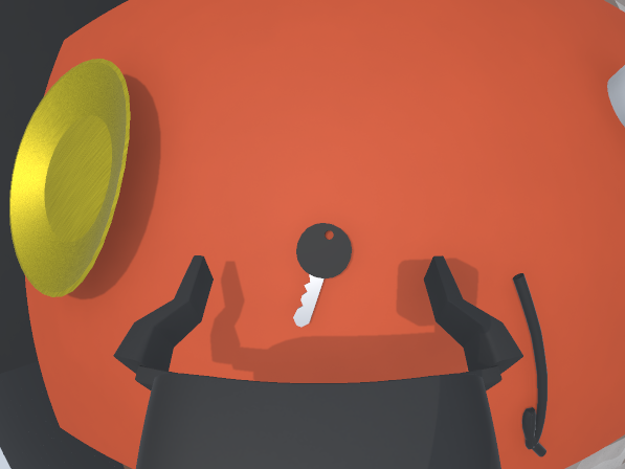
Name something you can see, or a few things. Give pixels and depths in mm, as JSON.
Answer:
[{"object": "key", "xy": [319, 263], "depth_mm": 125}, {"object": "plate", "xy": [69, 176], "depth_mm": 150}]

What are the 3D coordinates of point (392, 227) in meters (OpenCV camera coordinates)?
(0.036, -0.003, 0.124)

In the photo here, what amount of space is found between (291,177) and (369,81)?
0.06 m

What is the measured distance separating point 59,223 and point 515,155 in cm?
29.4

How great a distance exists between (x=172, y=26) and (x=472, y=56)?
198 mm

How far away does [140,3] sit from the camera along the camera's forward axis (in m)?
0.15

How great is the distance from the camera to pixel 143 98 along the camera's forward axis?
5.74 inches

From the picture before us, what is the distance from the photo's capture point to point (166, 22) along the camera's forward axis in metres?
0.15

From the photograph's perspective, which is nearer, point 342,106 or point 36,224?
point 342,106

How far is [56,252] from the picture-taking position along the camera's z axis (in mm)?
145

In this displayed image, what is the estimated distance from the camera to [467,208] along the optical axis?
12.0 centimetres

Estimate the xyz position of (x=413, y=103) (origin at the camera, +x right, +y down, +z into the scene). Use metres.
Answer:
(0.049, -0.065, 0.124)

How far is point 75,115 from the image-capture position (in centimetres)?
15.0

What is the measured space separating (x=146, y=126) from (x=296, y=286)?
0.430ft

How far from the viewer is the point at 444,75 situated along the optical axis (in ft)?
0.40

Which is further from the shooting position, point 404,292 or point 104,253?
point 104,253

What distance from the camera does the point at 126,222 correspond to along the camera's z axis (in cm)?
14.4

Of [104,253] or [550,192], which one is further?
[104,253]
